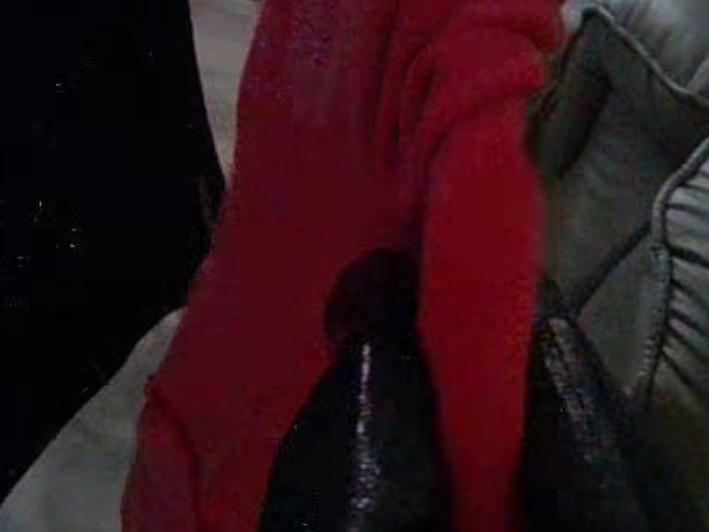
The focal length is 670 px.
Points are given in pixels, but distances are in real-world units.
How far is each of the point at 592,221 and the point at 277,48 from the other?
1.473 ft

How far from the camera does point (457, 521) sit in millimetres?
63

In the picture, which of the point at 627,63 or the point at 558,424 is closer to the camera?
the point at 558,424

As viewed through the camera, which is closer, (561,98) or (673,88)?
(673,88)

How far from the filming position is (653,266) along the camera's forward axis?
0.32m

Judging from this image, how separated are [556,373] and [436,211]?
1.9 cm

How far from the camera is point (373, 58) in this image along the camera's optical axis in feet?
0.30

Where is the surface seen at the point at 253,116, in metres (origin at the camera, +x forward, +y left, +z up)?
(0.123, 0.018, 0.028)

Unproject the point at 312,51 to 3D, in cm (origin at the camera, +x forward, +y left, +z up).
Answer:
(10.4, 0.6, 3.3)

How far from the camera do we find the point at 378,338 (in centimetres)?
6.7

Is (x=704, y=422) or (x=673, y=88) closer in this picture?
(x=704, y=422)

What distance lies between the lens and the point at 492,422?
0.204ft

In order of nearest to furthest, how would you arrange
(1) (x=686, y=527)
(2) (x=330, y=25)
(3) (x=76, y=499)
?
(1) (x=686, y=527), (2) (x=330, y=25), (3) (x=76, y=499)

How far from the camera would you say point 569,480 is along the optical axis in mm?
57

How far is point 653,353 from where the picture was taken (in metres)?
0.30

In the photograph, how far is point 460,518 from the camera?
0.06m

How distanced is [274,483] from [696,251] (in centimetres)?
29.8

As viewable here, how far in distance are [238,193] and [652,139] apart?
387 millimetres

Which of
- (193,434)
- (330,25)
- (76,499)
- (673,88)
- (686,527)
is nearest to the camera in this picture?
(686,527)

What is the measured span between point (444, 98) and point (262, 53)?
0.184ft

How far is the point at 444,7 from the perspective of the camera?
0.259 feet

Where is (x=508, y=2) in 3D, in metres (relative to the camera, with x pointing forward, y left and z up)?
(0.076, -0.018, 0.031)

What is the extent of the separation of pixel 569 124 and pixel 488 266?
0.56 metres
